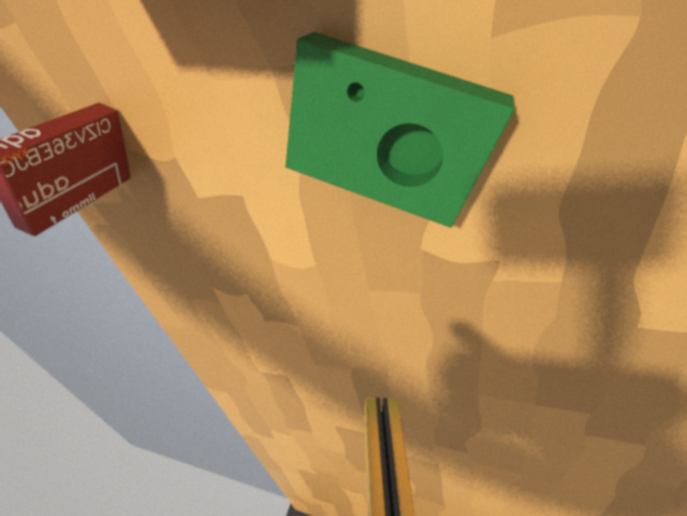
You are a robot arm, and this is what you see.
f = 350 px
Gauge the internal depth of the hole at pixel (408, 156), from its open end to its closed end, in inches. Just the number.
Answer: 0.4
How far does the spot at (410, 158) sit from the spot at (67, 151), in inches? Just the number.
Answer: 5.9
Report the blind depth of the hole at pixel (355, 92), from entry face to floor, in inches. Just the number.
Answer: 0.2
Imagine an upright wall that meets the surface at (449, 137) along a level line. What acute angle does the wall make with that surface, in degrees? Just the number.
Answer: 90
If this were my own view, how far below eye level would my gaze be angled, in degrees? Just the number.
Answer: 46
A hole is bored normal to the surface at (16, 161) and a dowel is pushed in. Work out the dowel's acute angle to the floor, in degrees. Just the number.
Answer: 0
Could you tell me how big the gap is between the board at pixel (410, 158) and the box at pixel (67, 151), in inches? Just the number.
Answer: 3.8
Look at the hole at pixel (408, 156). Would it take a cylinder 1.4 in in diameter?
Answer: nope
